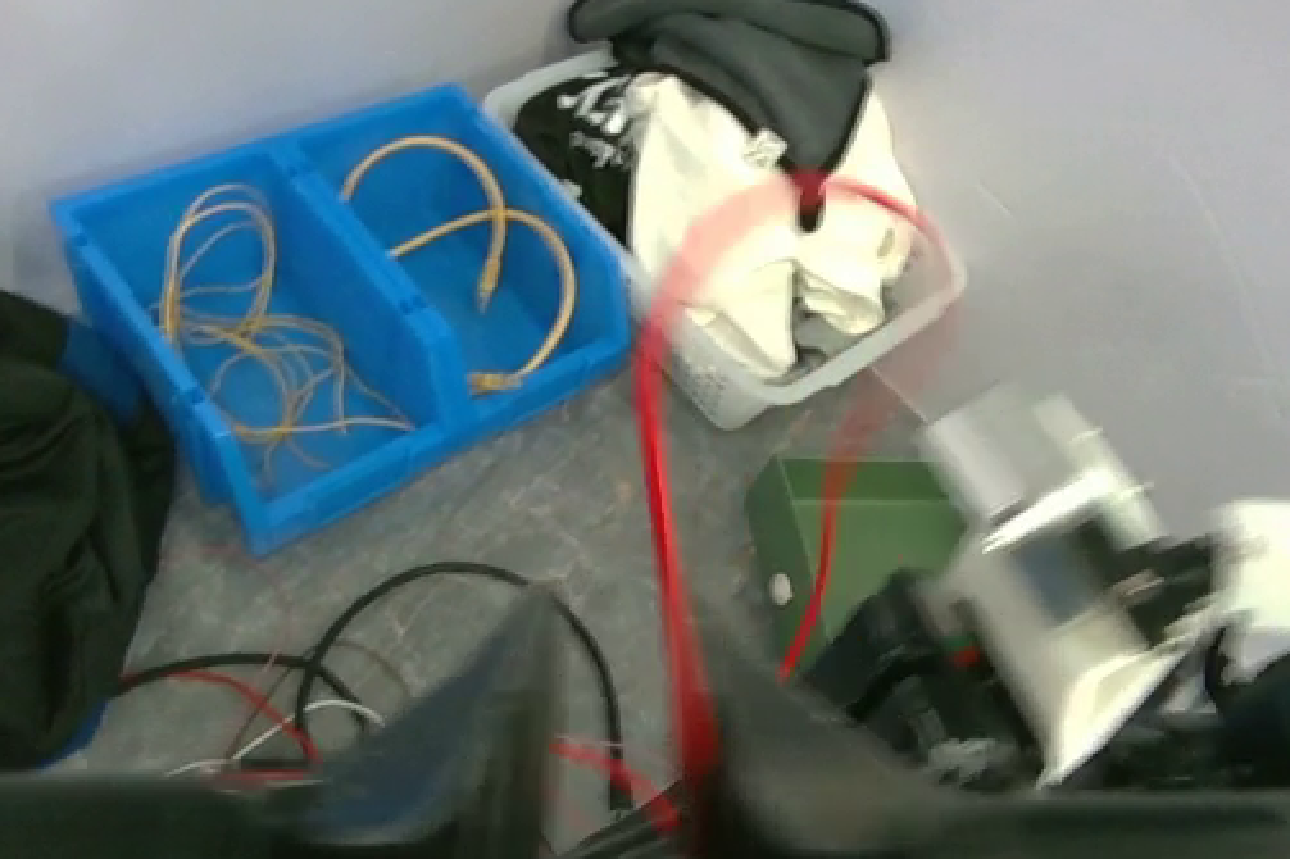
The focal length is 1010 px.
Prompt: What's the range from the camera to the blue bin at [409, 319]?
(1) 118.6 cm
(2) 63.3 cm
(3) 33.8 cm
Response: (2) 63.3 cm

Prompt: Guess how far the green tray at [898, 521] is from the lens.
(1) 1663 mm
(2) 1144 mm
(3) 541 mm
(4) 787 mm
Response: (4) 787 mm

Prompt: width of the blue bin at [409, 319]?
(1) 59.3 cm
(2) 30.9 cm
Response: (2) 30.9 cm

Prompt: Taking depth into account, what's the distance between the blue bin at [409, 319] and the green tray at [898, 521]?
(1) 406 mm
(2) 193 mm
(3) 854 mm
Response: (1) 406 mm

